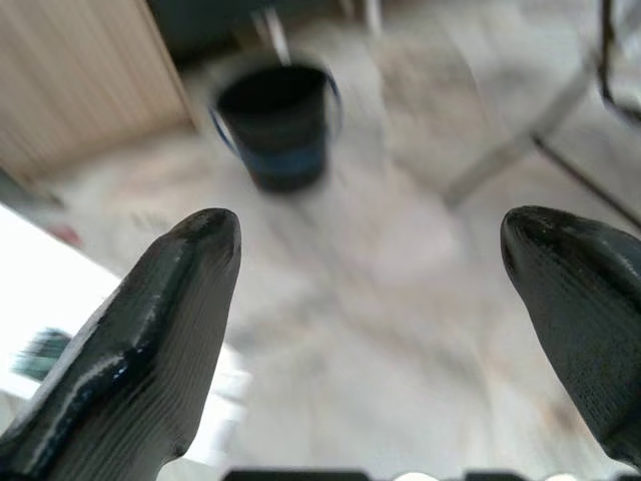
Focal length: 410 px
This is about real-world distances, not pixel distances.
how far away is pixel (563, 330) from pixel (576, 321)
0.6 centimetres

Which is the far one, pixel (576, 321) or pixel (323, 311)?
pixel (323, 311)

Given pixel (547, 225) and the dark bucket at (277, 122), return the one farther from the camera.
the dark bucket at (277, 122)

